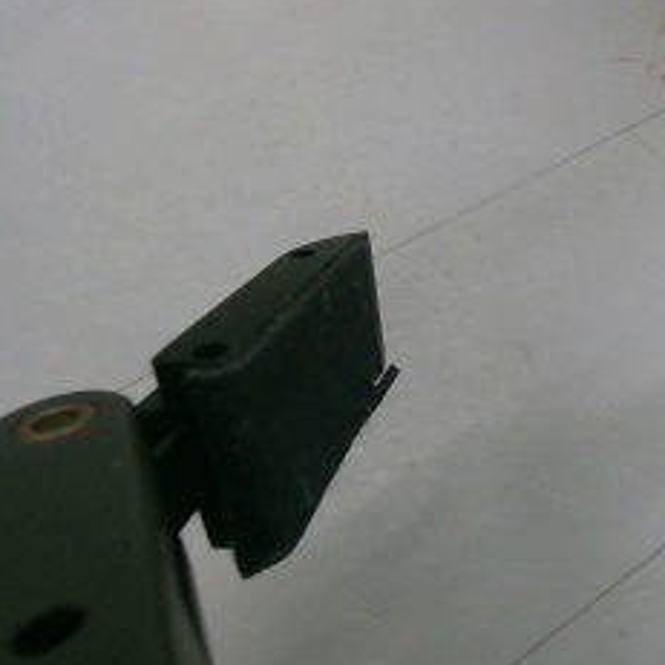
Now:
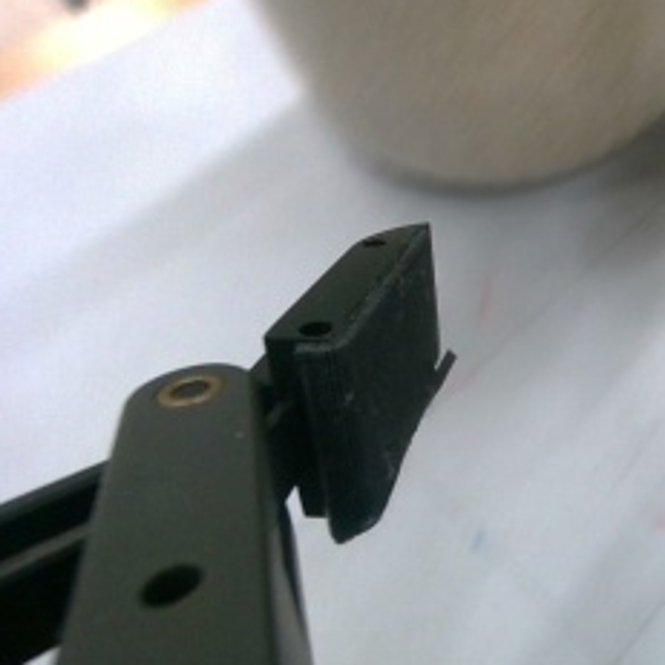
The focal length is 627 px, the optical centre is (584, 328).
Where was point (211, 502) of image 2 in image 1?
on the gripper
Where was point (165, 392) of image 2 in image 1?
on the gripper
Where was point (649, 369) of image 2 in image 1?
out of view
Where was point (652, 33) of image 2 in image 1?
out of view
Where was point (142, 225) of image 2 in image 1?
out of view
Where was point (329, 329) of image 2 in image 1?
on the gripper
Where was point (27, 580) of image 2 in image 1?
on the gripper
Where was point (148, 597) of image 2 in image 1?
on the gripper
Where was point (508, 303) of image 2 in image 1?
out of view
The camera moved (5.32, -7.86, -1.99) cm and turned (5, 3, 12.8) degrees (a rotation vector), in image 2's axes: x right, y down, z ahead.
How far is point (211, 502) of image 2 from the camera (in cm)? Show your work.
In image 1: it moves with the camera, so can't triangulate
Depth by eye ≈ 5.8 cm
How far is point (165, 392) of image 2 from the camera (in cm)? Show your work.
In image 1: it moves with the camera, so can't triangulate
Depth by eye ≈ 7.4 cm
